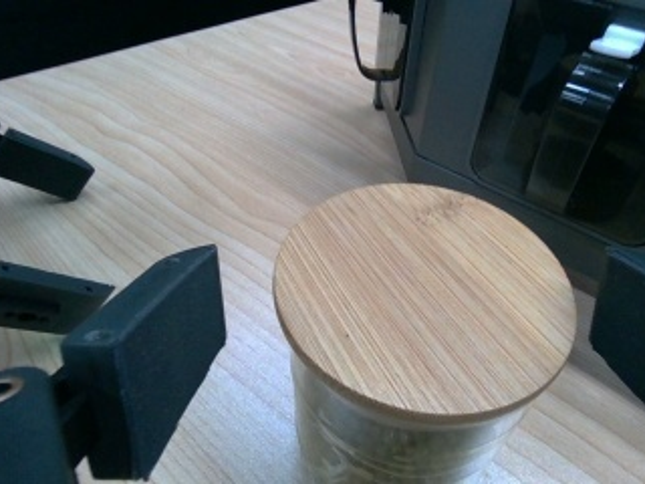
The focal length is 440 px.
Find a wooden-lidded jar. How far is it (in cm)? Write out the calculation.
Pixel: (426, 311)
Edges: (285, 332), (573, 332)
Size in pixels = 573 − 285 = 288 px
Physical size ≈ 5.8 cm
Depth = focal length × physical size / size in pixels = 440 × 5.8 / 288 = 8.9 cm
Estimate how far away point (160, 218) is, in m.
0.232
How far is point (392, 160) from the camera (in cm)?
28.7
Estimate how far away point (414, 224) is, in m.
0.110
